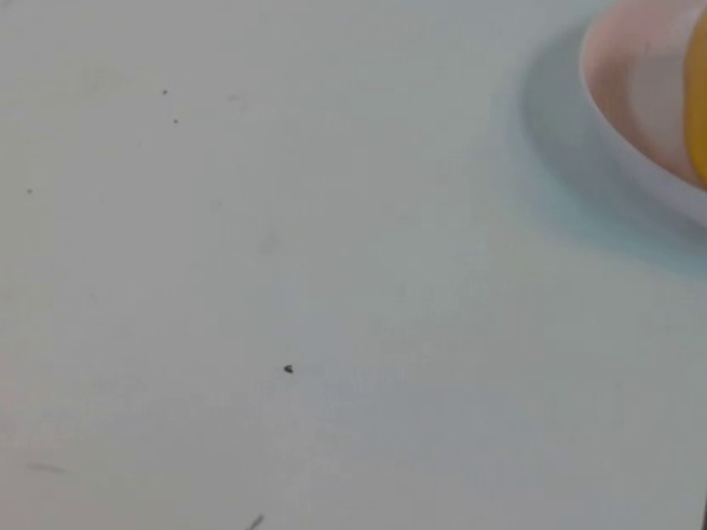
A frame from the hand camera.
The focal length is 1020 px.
Q: What distance separates the pink plate at (x=638, y=87) from the camera (centimeters)?
A: 38.3cm
Q: In this image, is the spot at pixel (x=316, y=70) over 21cm away from the camera?
A: yes
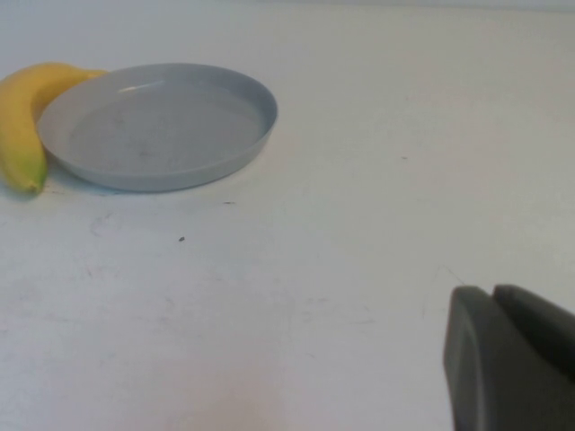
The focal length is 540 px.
Q: What distance separates the spot at pixel (x=347, y=23) from the camera (centimeters)?
A: 67.8cm
Q: In this image, is the grey-blue plate at (x=157, y=126) over 84cm away from the camera?
A: no
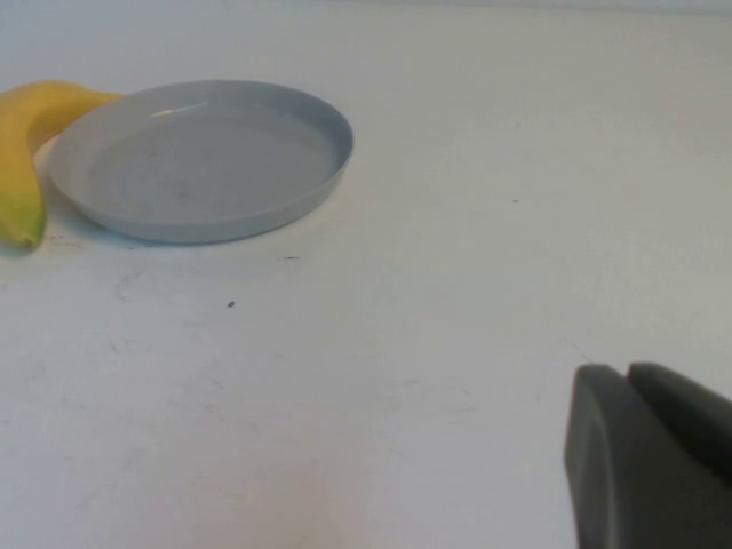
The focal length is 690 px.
Q: What distance separates the banana at (x=29, y=149) from the camera (centimeters)?
A: 40.5cm
Q: In this image, is the grey-blue plate at (x=200, y=160) over 20cm away from the camera?
A: yes
